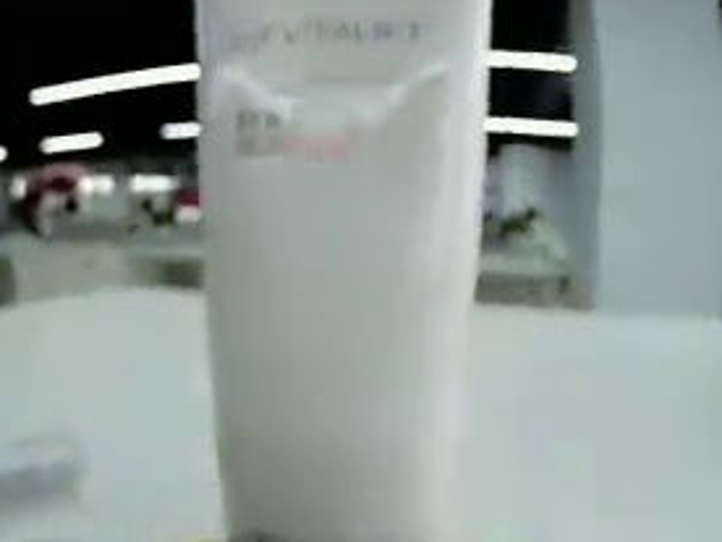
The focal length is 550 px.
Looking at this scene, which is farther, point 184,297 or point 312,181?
point 184,297

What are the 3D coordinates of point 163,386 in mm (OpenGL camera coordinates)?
(-155, -89, -411)

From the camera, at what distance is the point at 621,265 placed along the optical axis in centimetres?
237.3

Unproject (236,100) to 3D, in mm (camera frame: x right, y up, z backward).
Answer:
(-18, 25, -77)

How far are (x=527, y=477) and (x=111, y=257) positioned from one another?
2.664 meters

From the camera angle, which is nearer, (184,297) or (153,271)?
(184,297)

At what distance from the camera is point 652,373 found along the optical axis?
0.492 metres

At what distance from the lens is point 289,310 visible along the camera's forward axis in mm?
75

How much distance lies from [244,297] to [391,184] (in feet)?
0.084

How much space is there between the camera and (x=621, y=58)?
7.579 feet

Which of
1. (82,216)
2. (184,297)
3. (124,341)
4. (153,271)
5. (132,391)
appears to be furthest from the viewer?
(82,216)

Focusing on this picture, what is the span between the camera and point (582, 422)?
353mm

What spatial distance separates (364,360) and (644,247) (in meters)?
2.624

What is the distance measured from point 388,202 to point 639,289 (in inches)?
103.30

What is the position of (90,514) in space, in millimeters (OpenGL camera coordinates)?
(-119, -106, -207)

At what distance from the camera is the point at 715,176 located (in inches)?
88.16

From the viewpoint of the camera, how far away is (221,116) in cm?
7.8

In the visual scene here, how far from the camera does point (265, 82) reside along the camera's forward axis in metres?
0.076

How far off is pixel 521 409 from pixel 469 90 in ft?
1.137

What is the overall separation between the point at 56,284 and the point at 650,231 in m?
2.936

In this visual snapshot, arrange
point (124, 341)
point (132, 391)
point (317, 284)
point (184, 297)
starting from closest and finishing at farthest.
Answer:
1. point (317, 284)
2. point (132, 391)
3. point (124, 341)
4. point (184, 297)

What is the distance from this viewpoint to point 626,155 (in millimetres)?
2337

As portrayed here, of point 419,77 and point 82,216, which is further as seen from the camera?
point 82,216
